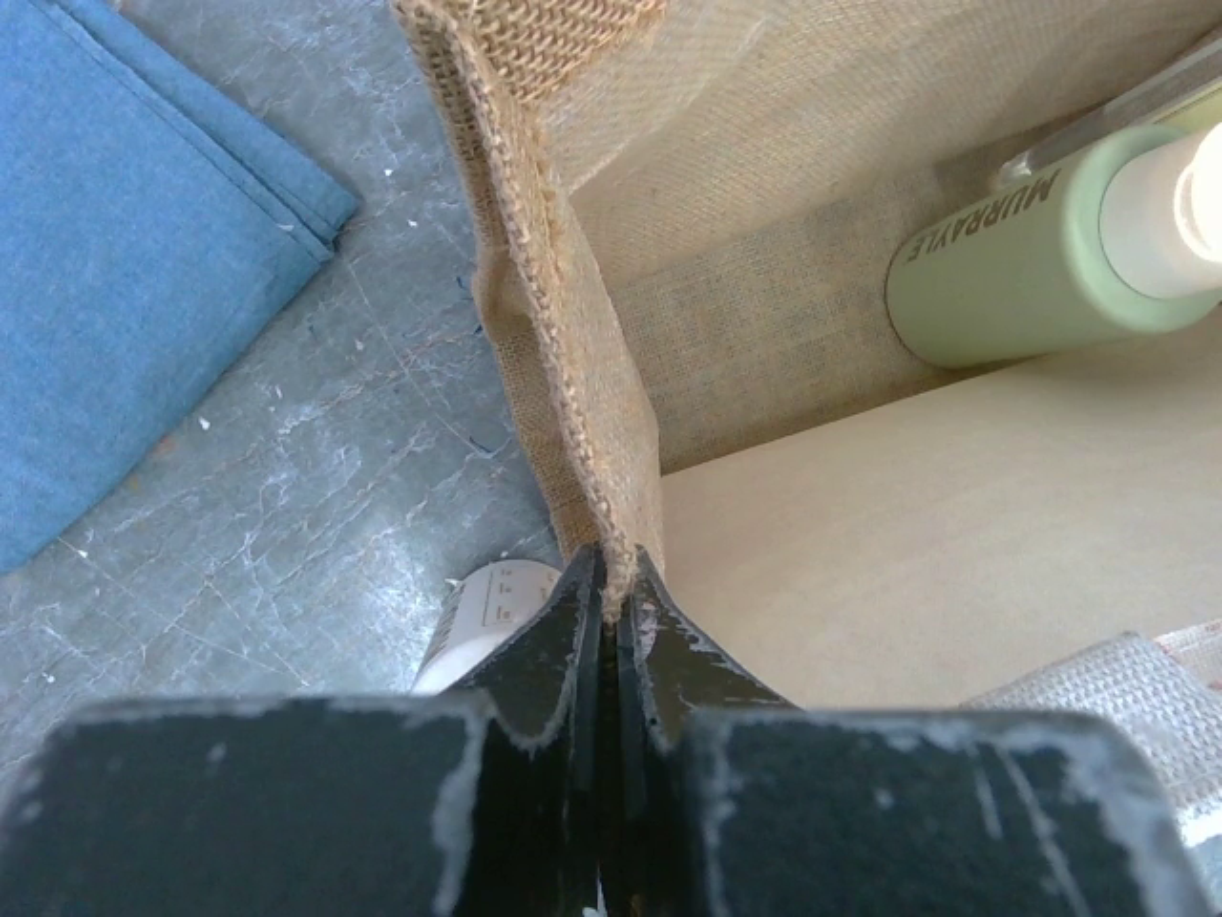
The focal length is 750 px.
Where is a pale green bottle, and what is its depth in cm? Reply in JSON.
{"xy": [1100, 249], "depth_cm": 24.1}
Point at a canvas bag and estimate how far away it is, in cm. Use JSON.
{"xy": [711, 253], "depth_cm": 34.0}
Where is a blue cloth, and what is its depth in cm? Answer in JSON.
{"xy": [167, 220], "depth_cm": 28.2}
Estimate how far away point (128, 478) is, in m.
0.311
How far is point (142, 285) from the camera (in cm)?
28.2
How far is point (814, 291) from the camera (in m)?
0.351
